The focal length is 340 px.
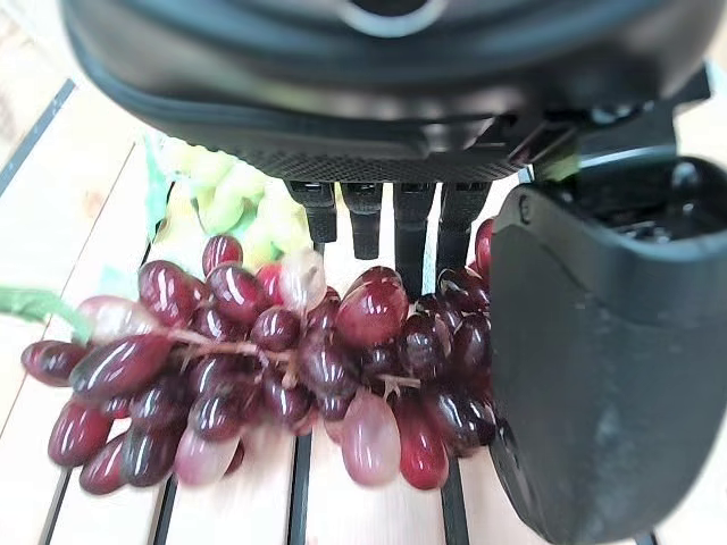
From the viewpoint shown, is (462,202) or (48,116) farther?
(48,116)

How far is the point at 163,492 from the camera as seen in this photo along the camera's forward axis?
0.538 feet

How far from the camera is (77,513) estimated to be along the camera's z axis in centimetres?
16.7

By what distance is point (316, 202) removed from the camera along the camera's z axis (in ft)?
0.384

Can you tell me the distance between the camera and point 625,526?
0.202 feet

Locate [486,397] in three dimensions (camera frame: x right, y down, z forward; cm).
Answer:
(3.3, 3.6, 11.0)

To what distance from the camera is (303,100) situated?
0.049 metres

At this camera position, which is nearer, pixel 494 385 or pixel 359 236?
pixel 494 385

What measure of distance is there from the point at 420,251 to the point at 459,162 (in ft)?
0.240

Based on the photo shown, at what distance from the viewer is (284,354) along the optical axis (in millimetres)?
127

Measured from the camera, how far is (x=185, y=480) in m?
0.125

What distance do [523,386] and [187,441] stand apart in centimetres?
11.4

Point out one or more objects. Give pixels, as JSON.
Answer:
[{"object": "red grapes", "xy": [273, 374]}]

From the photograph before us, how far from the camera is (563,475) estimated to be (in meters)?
0.063

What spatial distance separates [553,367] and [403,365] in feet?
0.190

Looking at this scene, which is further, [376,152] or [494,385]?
[494,385]

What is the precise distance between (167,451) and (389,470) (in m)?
0.083

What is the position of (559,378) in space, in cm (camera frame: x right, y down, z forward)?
(3.1, 1.7, 6.1)
